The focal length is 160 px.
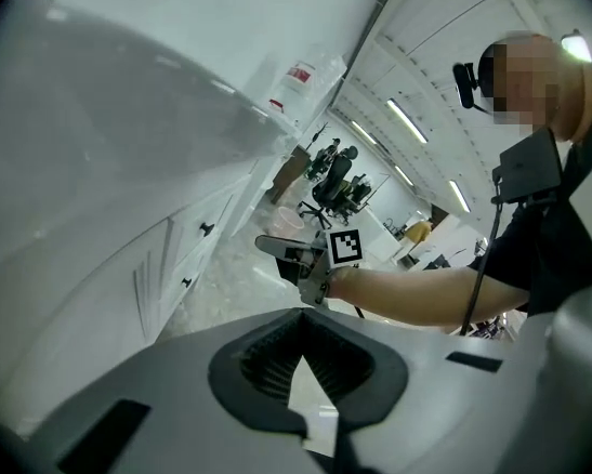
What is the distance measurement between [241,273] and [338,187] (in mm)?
1722

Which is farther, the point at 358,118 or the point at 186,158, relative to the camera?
the point at 358,118

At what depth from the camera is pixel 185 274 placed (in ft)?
1.360

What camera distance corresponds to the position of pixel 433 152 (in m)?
3.191

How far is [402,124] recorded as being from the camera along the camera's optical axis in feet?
10.597

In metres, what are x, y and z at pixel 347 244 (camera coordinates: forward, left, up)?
(0.261, -0.085, -0.012)

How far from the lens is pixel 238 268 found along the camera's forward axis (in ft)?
3.391

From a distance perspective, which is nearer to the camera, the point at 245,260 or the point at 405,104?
the point at 245,260

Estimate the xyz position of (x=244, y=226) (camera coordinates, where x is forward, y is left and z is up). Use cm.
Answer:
(139.3, 45.0, 8.8)

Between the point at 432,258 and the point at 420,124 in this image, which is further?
the point at 432,258

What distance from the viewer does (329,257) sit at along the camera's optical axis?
25.7cm

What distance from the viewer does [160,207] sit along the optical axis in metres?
0.136

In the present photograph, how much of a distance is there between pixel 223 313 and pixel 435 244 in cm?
687.5

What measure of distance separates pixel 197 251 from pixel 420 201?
7302 millimetres

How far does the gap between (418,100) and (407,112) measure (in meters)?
0.677

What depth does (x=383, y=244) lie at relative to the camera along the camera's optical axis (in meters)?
3.567

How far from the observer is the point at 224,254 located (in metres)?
1.044

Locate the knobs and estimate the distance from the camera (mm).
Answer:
[206, 229], 340 mm
